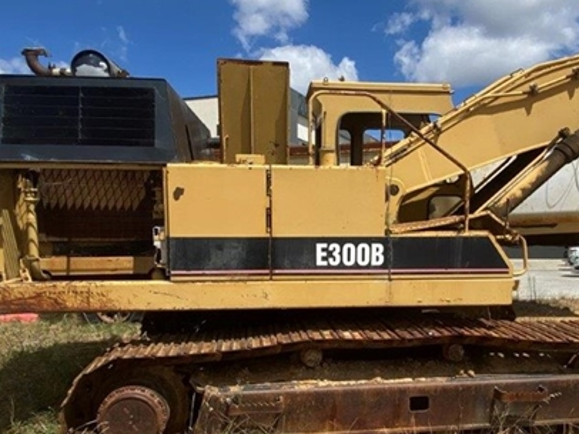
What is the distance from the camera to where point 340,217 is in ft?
14.0

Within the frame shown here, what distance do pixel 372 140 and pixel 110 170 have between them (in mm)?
2662

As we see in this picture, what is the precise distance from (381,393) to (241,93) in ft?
8.22

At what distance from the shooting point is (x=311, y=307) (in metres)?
4.30

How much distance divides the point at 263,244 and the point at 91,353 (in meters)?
4.42

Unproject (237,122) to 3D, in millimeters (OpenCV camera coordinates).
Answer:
(-399, -736, 4944)

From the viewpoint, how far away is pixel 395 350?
4542 mm

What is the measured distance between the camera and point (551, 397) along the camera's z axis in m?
4.18

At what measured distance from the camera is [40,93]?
447cm

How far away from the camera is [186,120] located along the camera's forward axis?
16.6 ft

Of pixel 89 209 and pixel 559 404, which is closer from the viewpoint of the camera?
pixel 559 404

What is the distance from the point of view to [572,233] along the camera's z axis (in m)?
9.84

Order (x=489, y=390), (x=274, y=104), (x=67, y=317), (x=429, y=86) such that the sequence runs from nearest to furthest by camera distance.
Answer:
1. (x=489, y=390)
2. (x=274, y=104)
3. (x=429, y=86)
4. (x=67, y=317)

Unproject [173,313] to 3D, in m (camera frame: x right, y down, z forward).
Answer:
(-1.02, 0.86, 5.50)

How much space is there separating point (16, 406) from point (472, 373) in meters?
4.17

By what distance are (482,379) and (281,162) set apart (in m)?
2.24

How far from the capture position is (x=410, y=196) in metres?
4.82

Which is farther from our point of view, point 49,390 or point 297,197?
point 49,390

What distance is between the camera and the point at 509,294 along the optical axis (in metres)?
4.32

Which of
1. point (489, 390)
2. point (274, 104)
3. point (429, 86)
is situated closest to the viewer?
point (489, 390)

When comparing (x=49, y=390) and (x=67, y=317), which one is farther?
(x=67, y=317)

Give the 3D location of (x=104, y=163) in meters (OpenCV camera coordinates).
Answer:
(-1.25, -0.36, 4.35)

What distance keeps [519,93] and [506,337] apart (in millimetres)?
1969
